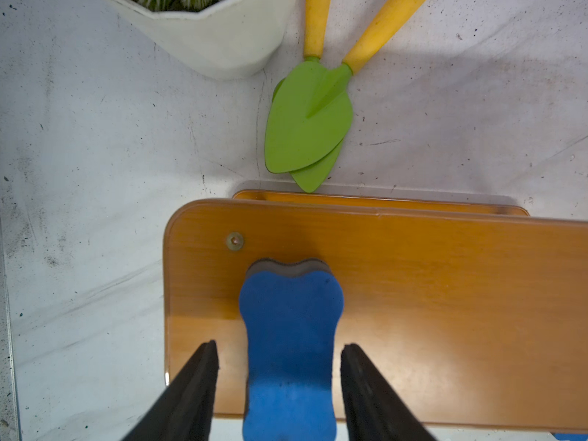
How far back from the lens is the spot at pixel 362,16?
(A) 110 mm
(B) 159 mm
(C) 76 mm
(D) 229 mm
D
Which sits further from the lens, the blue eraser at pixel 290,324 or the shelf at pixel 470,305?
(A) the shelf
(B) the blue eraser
A
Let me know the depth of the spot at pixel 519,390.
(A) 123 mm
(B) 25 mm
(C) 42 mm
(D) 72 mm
A
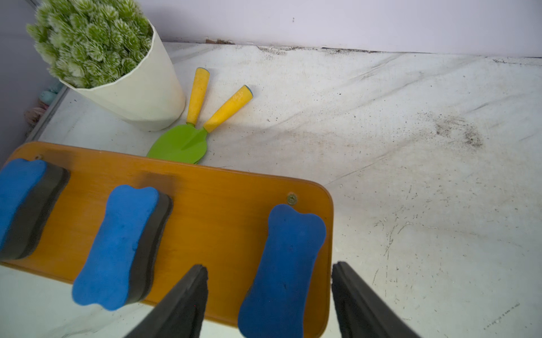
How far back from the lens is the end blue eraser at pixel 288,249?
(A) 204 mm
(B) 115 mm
B
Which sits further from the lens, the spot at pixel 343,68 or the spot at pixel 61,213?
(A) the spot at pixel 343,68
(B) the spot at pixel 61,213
A
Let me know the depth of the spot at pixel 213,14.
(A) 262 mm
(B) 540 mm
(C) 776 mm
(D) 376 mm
D
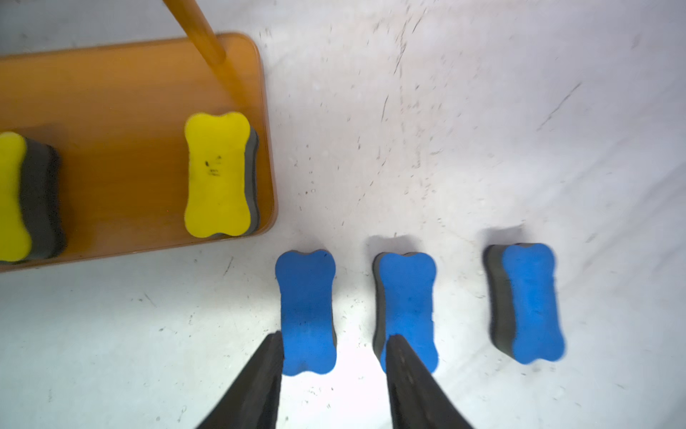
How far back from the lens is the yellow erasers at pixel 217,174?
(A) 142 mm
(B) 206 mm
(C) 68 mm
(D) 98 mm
A
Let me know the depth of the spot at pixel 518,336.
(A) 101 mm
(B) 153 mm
B
